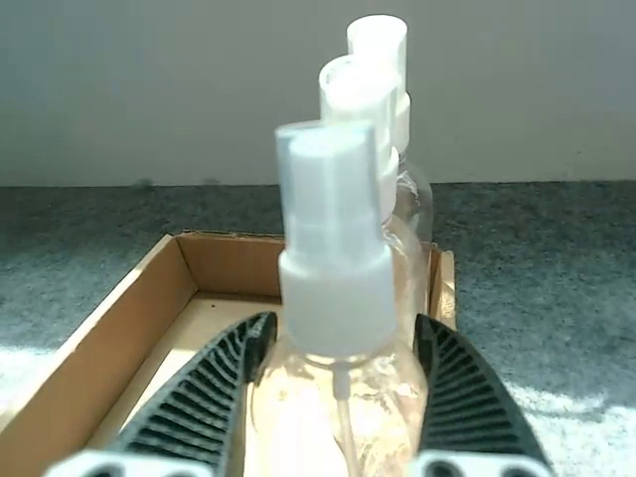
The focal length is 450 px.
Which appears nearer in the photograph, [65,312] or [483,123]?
[65,312]

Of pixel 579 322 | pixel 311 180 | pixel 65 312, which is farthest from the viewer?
pixel 65 312

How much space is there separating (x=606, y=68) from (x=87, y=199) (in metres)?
0.405

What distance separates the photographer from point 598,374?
0.654ft

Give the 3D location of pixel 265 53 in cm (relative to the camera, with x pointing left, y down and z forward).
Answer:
(4.4, -13.0, 31.4)

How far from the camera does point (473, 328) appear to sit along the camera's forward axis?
8.99 inches

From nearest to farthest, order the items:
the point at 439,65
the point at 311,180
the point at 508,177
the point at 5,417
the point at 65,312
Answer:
1. the point at 311,180
2. the point at 5,417
3. the point at 65,312
4. the point at 439,65
5. the point at 508,177

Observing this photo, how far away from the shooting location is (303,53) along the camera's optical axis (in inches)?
12.20

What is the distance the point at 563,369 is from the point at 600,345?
0.98 inches

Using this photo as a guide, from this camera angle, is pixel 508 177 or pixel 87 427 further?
pixel 508 177

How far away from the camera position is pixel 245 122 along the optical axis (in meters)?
0.349

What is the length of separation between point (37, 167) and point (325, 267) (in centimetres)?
42.5

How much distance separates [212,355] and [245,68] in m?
0.271

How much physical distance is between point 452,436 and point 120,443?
0.056 meters

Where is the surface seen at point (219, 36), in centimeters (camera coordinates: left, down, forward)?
(7.6, -14.1, 31.2)

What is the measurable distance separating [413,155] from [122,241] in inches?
8.87

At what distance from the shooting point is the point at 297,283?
0.086m

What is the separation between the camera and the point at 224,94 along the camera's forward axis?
33.8cm

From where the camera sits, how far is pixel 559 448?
175 millimetres

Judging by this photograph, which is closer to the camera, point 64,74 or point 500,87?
point 500,87

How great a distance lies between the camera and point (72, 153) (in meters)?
0.393

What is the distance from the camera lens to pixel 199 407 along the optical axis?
0.086 meters

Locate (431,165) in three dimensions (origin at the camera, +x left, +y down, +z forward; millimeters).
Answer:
(-79, -57, 345)
